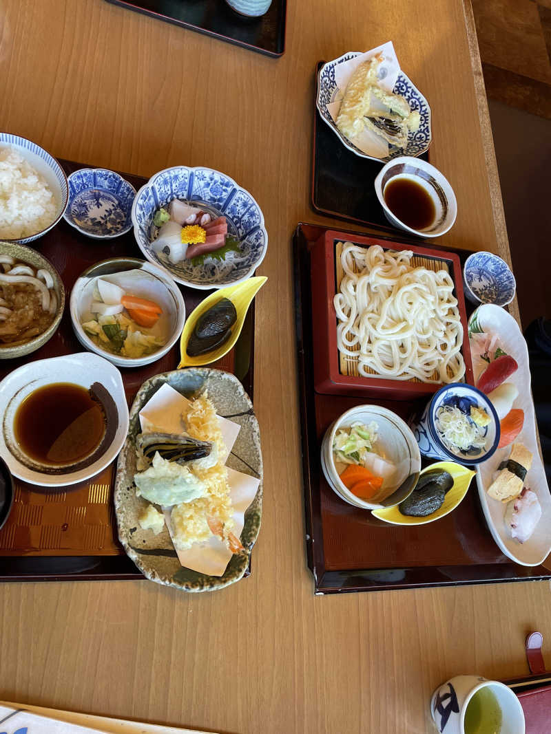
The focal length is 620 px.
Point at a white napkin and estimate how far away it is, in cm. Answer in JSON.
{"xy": [237, 481], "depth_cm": 61.5}
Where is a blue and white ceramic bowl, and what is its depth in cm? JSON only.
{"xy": [217, 206], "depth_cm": 71.4}
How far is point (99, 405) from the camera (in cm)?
58.9
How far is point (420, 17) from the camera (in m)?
1.009
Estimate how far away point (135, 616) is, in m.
0.574
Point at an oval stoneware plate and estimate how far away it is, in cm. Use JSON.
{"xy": [238, 459], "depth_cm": 62.7}
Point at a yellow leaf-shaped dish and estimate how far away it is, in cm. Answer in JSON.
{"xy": [448, 500], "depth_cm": 68.4}
